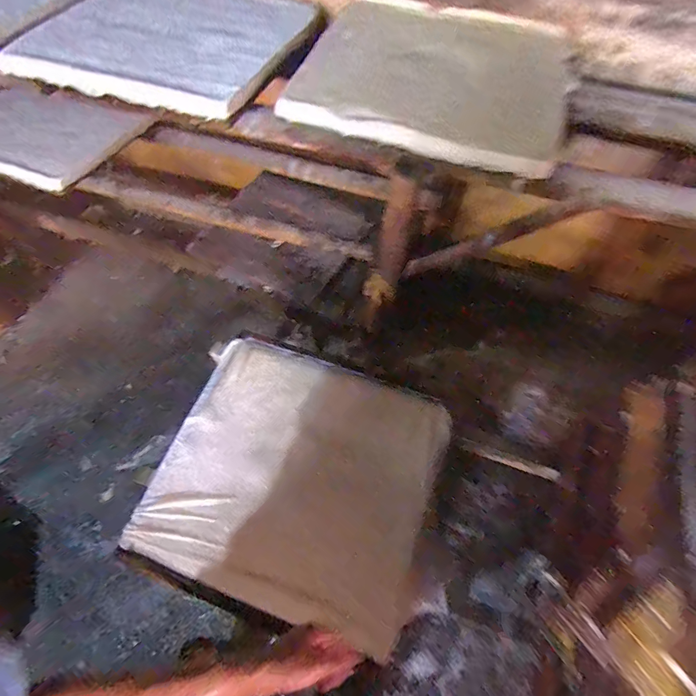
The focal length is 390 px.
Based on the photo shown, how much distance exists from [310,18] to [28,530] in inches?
66.21

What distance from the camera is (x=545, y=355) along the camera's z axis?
1.34 metres

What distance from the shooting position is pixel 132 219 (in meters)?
1.13

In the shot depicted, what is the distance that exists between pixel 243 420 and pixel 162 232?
2.200 ft

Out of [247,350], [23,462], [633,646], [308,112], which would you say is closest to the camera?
[633,646]

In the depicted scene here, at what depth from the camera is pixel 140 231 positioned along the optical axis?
3.827ft

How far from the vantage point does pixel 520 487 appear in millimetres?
1252

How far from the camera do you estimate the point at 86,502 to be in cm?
122.8

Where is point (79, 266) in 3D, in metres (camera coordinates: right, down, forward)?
(-0.838, -0.255, 1.208)

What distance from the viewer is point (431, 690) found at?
1.05 metres

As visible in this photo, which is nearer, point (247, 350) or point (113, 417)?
point (247, 350)

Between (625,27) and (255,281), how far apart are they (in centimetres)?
112.0

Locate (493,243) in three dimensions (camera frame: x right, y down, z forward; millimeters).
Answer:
(351, -254, 936)

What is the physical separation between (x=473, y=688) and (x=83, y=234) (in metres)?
1.66

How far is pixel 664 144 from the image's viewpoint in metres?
0.87

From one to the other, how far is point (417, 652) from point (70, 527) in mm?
1108

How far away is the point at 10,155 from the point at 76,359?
65.9cm

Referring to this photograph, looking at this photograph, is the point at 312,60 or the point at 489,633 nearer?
the point at 312,60

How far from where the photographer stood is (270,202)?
1434 mm

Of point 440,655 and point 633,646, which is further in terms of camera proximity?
point 440,655

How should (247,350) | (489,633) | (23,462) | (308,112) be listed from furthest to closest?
(23,462)
(489,633)
(247,350)
(308,112)

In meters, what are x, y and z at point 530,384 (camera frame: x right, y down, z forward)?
(0.641, 0.127, 1.361)

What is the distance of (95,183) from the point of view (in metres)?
1.16
